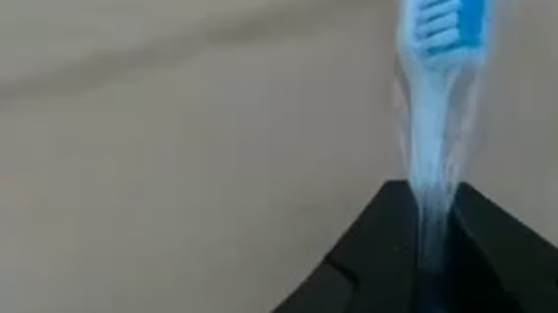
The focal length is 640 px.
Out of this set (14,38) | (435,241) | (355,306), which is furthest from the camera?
(14,38)

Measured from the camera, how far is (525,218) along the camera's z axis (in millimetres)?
105

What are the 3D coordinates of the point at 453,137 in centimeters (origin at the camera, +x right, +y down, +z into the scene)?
(3.0, -0.3, 10.8)

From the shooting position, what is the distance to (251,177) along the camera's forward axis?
11.1 cm

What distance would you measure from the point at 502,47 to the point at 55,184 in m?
0.08

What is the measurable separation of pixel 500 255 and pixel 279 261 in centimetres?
4.1

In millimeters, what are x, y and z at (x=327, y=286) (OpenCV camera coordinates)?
(6, 14, 71)

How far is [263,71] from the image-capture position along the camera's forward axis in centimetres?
11.5

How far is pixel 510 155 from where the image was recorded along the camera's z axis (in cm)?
10.8

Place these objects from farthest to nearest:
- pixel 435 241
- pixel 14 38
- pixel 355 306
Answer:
1. pixel 14 38
2. pixel 435 241
3. pixel 355 306

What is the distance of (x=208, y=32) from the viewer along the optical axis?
0.12 meters

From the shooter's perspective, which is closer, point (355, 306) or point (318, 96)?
point (355, 306)

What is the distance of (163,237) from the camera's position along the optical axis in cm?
11.0

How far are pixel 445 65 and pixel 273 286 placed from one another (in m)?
0.05

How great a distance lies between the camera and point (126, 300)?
4.26 inches

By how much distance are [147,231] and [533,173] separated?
0.07 meters

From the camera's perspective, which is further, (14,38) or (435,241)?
(14,38)

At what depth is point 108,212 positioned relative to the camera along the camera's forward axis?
0.11 meters

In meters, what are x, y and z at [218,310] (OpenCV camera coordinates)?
(-0.009, 0.024, 0.106)

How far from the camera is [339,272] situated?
0.243 feet

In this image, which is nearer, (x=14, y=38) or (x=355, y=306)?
(x=355, y=306)

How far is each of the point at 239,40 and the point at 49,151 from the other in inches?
1.48
